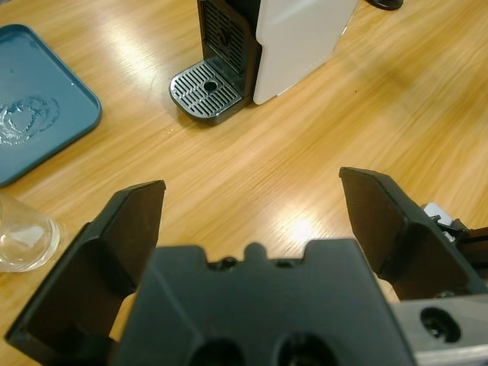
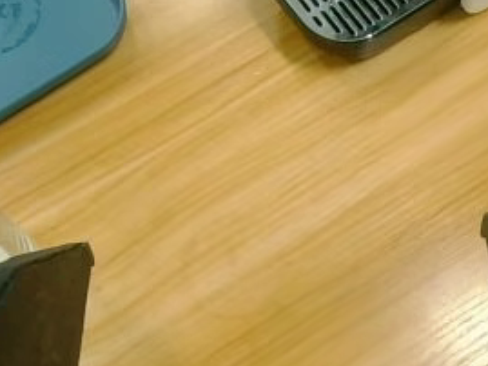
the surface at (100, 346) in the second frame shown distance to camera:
28.5 centimetres.
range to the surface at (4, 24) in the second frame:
36.8 centimetres.
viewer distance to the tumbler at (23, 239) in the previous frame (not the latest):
19.8 centimetres.
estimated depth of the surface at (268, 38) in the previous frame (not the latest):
23.5 centimetres.
